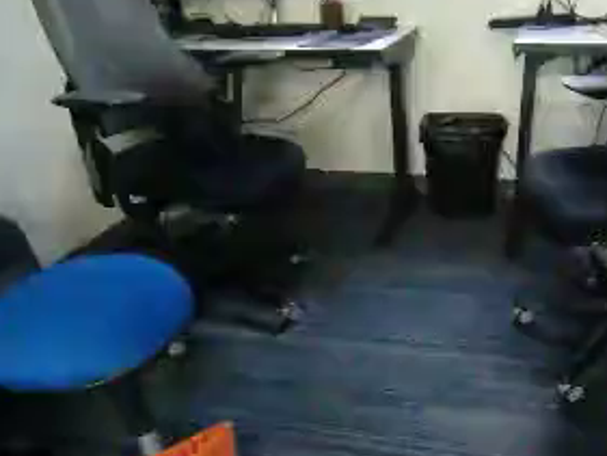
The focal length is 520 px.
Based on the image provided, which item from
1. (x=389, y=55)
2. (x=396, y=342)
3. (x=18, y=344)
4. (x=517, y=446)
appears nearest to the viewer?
(x=18, y=344)

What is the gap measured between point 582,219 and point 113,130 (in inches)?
48.90

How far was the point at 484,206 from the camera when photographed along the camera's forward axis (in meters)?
2.291

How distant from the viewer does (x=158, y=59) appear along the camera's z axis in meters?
1.757

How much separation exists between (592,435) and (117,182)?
1409 mm

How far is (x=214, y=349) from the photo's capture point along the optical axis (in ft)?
5.509

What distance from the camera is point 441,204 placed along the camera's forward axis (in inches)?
92.39

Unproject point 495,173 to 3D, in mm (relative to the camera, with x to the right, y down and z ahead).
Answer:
(851, -246, 2252)

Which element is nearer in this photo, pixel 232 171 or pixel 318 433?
pixel 318 433

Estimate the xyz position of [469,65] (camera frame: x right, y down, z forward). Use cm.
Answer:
(71.4, -68.9, 225.7)

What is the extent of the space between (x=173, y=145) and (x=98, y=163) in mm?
293

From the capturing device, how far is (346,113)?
102.58 inches

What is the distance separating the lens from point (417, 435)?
120.5cm

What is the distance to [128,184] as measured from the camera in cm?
157.5

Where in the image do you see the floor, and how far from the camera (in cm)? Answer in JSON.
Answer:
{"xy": [398, 323], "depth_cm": 165.1}

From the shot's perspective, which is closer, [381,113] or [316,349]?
[316,349]

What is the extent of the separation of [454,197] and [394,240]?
38.2cm

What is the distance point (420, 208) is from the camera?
95.86 inches
